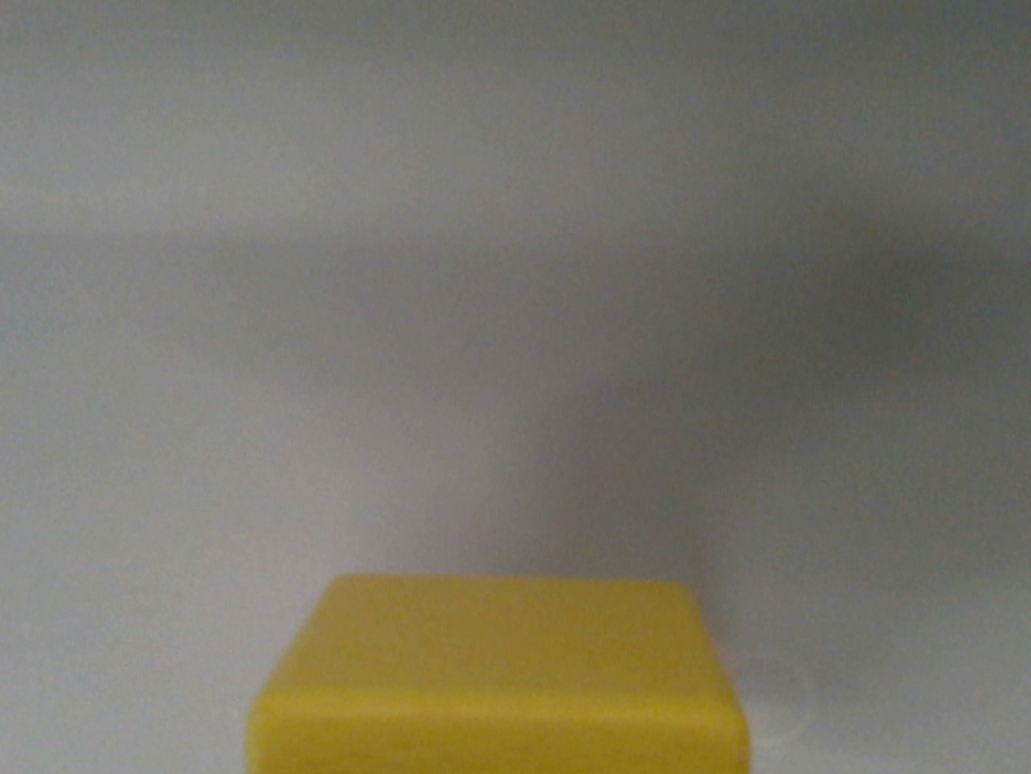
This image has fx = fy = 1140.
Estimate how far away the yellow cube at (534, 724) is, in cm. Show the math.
Actual size ~ 4.2 cm
Opposite edges: (248, 724), (744, 724)
Apparent size = 744 - 248 = 496 px
Distance from the camera = focal length * actual size / apparent size = 1140 * 4.2 / 496 = 9.7 cm
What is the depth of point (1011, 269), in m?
0.157
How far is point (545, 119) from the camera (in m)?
0.159
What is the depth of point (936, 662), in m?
0.167
